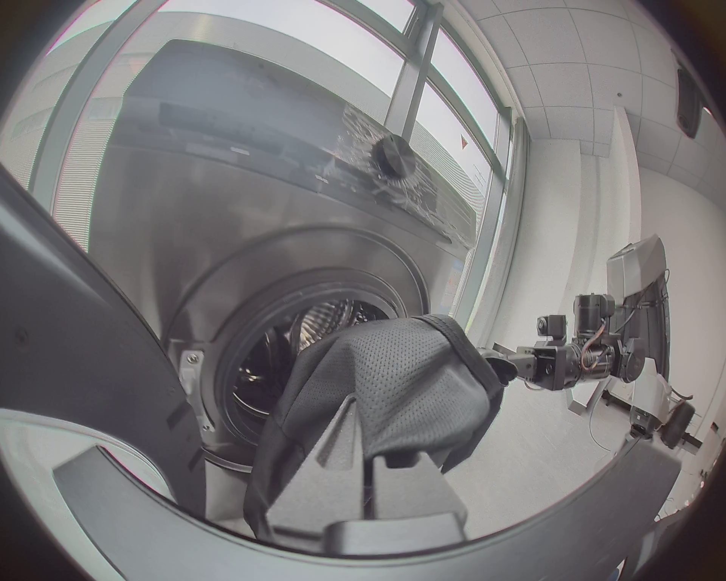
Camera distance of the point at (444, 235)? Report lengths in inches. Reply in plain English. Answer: Estimated at 12.7in.
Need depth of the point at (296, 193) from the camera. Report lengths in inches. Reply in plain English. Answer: About 6.7in from the camera.
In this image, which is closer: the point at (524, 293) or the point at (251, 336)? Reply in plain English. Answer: The point at (251, 336) is closer.
